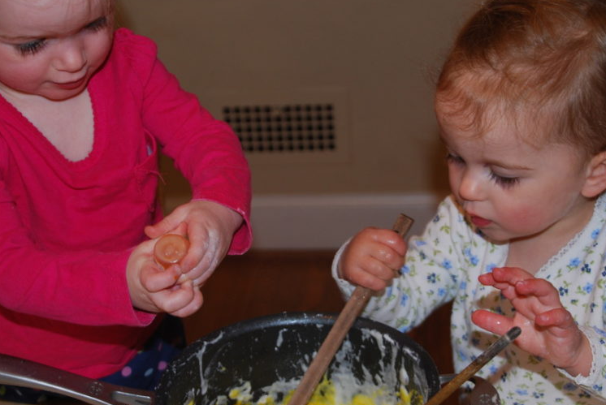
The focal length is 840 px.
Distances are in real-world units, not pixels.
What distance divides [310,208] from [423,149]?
0.40 metres

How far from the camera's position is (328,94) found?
96.9 inches

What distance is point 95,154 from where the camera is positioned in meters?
1.08

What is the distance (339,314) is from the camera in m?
0.87

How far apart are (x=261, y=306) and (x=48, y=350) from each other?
1329mm

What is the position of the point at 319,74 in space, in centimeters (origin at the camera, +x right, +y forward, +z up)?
(5, 244, 37)

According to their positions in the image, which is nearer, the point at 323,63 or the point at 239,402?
the point at 239,402

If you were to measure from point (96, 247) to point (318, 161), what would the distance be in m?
1.51

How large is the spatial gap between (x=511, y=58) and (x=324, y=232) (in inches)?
69.3

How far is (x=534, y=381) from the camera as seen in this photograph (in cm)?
111

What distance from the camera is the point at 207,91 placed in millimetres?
2489

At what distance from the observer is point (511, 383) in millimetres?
1121

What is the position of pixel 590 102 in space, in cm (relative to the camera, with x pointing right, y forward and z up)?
(33, 95, 11)

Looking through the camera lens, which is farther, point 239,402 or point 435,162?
point 435,162

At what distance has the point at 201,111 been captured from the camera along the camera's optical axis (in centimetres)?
115

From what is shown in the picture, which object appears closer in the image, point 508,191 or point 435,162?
point 508,191

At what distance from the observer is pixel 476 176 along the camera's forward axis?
3.20 feet

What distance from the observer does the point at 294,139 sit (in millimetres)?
2553

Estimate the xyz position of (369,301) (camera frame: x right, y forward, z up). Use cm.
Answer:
(9, 112, -13)

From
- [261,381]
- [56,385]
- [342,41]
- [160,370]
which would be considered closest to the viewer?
[56,385]

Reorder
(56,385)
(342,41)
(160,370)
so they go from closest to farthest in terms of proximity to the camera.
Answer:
(56,385)
(160,370)
(342,41)

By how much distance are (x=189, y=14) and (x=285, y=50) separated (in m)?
0.29

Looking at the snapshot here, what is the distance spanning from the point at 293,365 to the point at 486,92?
38 centimetres
